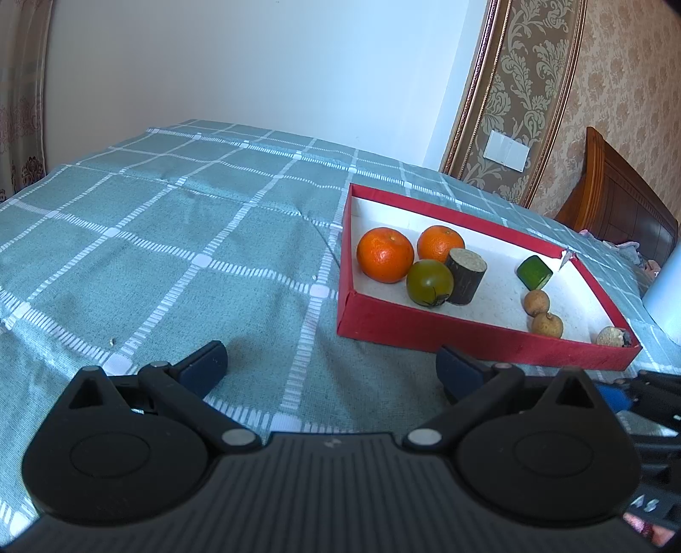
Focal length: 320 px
* **est. distance the surface at (x=431, y=253) to the surface at (x=447, y=286):** 54 millimeters
* **farther target (the surface at (x=431, y=253), the surface at (x=447, y=286)):** the surface at (x=431, y=253)
* **spatial distance the surface at (x=548, y=232) to the surface at (x=160, y=298):** 653 millimeters
* **depth diff the surface at (x=548, y=232) - the surface at (x=388, y=251):** 302 millimeters
* **the surface at (x=160, y=298) camera range:** 176 millimeters
* **the surface at (x=318, y=10) camera depth:** 615 millimeters
* **the surface at (x=388, y=251) to the surface at (x=318, y=10) straight line:** 762 millimeters
